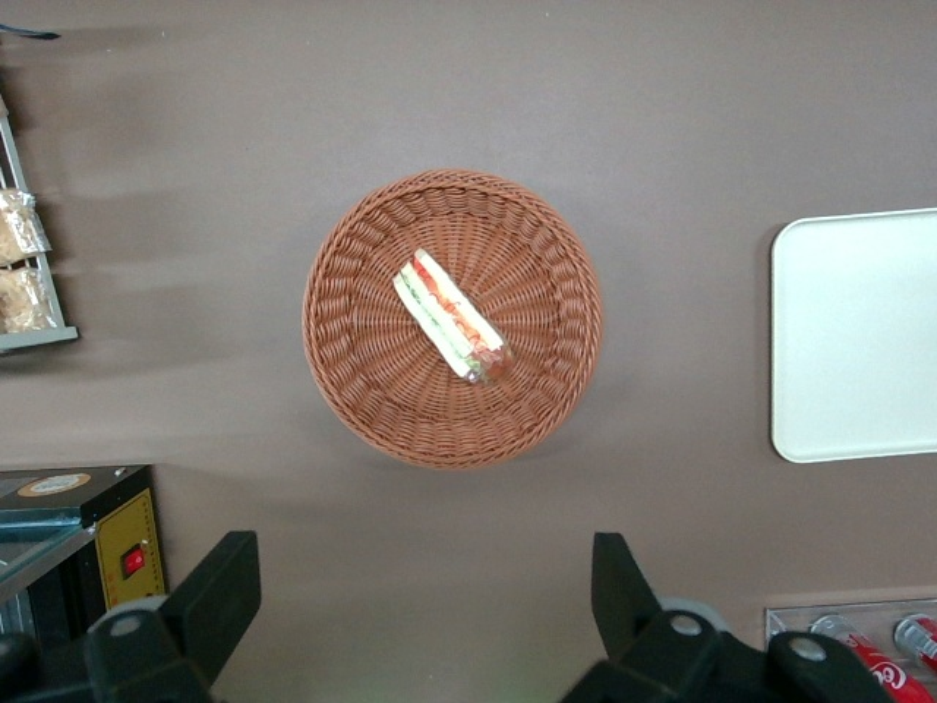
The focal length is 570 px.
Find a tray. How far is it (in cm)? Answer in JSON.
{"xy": [857, 337], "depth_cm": 61.1}
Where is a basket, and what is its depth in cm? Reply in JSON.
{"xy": [352, 366], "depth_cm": 60.1}
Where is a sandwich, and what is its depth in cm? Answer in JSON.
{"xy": [451, 315], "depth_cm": 51.3}
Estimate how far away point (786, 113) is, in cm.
57.9
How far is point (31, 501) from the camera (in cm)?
53.7
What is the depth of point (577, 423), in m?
0.628
